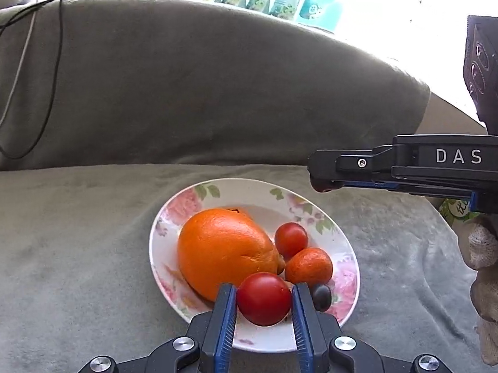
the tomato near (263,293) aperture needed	2.4 cm
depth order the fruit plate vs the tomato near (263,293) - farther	The fruit plate
